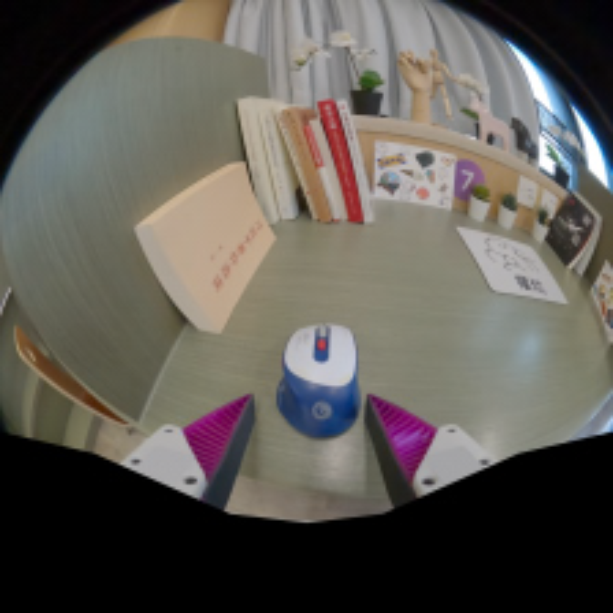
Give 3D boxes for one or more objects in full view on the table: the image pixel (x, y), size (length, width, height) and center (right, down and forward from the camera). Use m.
1. blue and white mouse: [318, 392], [0.095, 0.071, 0.042], [0.009, 0.062, 0.197] m

